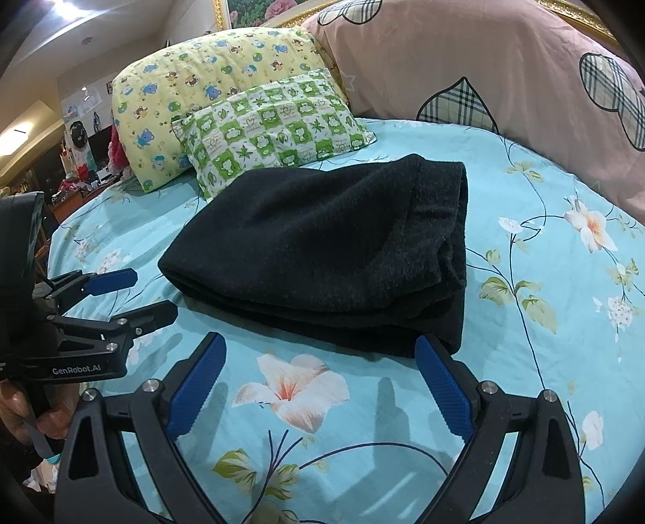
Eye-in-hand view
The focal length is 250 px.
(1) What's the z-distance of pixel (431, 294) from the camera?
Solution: approximately 4.8 in
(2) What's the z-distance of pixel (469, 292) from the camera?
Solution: approximately 7.0 in
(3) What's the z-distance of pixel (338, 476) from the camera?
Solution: approximately 3.9 in
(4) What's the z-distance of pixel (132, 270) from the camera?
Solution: approximately 7.8 in
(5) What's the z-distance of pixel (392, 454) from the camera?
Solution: approximately 4.2 in
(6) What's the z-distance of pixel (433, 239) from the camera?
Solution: approximately 4.8 in
